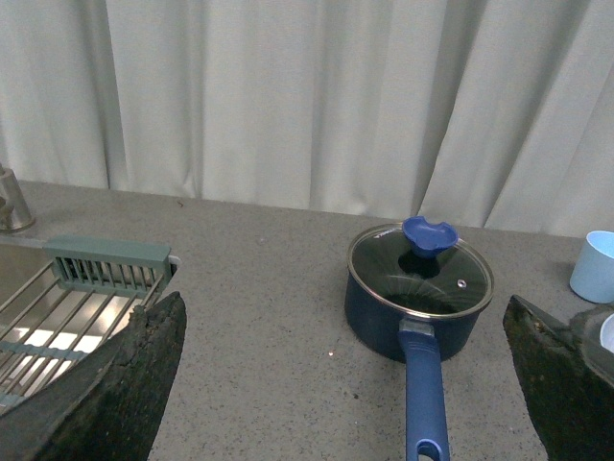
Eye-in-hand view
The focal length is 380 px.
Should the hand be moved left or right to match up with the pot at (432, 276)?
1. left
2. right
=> 2
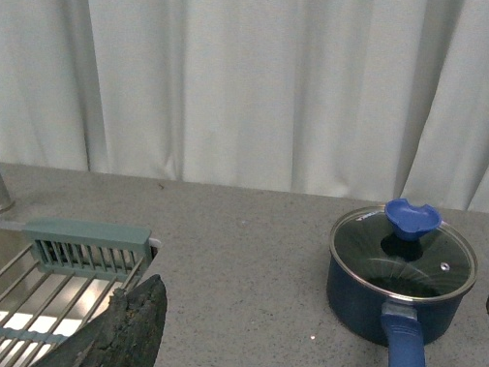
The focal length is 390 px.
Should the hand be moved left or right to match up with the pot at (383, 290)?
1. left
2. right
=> 2
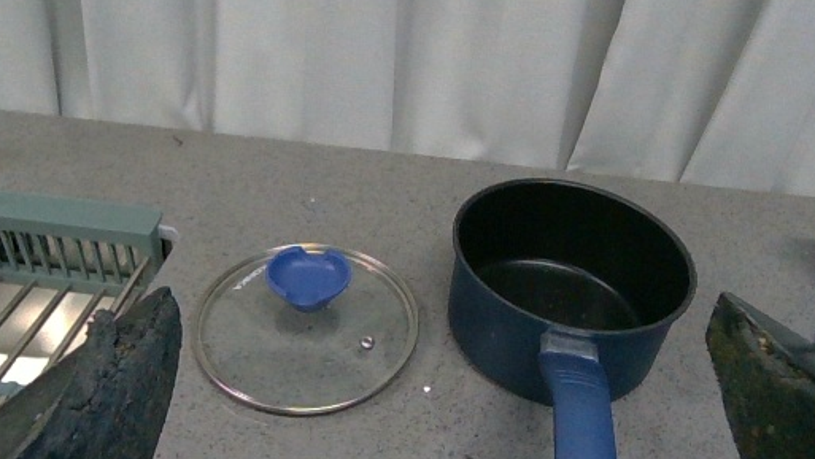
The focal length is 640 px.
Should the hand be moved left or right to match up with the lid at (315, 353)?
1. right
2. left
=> 2
